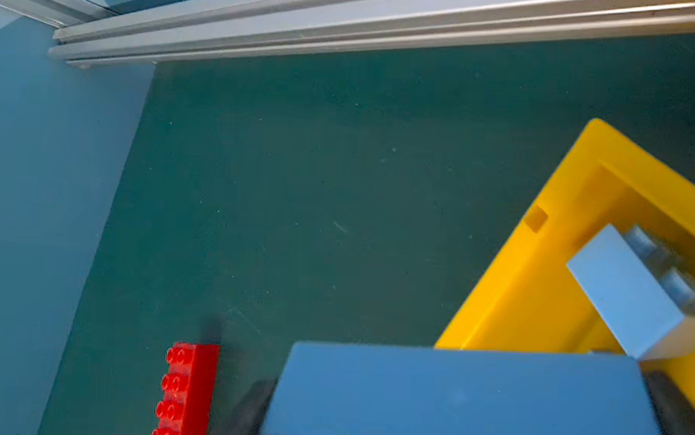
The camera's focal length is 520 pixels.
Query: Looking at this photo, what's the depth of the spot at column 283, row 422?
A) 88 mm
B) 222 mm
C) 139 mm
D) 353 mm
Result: A
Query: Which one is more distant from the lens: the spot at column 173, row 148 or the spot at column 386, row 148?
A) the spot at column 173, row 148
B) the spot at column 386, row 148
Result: A
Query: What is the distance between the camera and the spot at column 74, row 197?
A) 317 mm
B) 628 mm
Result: B
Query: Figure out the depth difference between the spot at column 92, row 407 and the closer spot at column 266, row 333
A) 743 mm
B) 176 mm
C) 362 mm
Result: B
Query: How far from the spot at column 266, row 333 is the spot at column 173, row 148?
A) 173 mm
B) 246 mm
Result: B
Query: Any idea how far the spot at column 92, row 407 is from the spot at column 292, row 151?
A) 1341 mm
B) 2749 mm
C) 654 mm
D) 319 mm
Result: D
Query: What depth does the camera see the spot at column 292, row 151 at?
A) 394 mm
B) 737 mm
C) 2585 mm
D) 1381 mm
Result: A
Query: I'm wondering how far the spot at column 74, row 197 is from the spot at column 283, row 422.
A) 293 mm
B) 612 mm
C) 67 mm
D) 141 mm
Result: B
